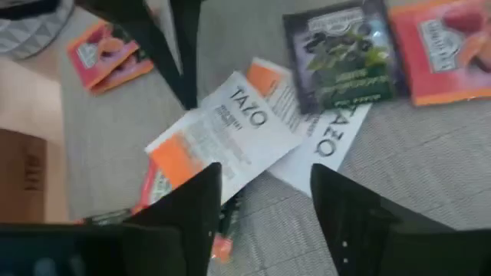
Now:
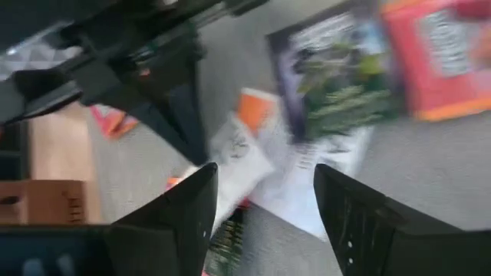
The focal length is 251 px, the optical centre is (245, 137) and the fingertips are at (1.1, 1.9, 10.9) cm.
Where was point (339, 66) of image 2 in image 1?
[347, 52]
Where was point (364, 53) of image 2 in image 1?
[370, 43]
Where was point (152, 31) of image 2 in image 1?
out of view
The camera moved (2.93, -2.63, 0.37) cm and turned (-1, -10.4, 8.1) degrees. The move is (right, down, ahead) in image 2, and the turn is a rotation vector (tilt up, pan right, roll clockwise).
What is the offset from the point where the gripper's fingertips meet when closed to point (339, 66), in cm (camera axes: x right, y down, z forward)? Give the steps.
Same point in image 1: (347, 52)
Lens distortion: small
Corrected for the turn = (347, 52) rotated by (1, 10.4, -8.1) degrees = (390, 20)
Shift in x = 390 − 339 = 51 px
Pixels from centre = 390 − 245 = 145 px
Depth = (focal length × move right − pixels from centre × move ahead) / shift = (251 × 2.93 − 145 × 0.37) / 51 = (735.43 − 53.65) / 51 = 681.78 / 51 = 13.4 cm
Right of the camera = (x − centre x) × depth / focal length = (339 − 245) × 13.4 / 251 = 5.0 cm
Down from the camera = (y − centre y) × depth / focal length = (66 − 137) × 13.4 / 251 = -3.8 cm
From the fingertips = (right, down, depth) − fingertips = (5.0, -3.8, 13.4) − (1.1, 1.9, 10.9) = (3.9, -5.7, 2.5) cm
Between the fingers? no
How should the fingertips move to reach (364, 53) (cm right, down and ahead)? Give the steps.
Same point in image 1: (370, 43)
Lens distortion: small
Corrected for the turn = (370, 43) rotated by (1, 10.4, -8.1) degrees = (417, 5)
Shift in x = 417 − 364 = 53 px
Pixels from centre = 417 − 245 = 172 px
Depth = (focal length × move right − pixels from centre × move ahead) / shift = (251 × 2.93 − 172 × 0.37) / 53 = (735.43 − 63.64) / 53 = 671.79 / 53 = 12.7 cm
Right of the camera = (x − centre x) × depth / focal length = (364 − 245) × 12.7 / 251 = 6.0 cm
Down from the camera = (y − centre y) × depth / focal length = (53 − 137) × 12.7 / 251 = -4.3 cm
From the fingertips = (right, down, depth) − fingertips = (6.0, -4.3, 12.7) − (1.1, 1.9, 10.9) = (4.9, -6.2, 1.8) cm
Between the fingers? no
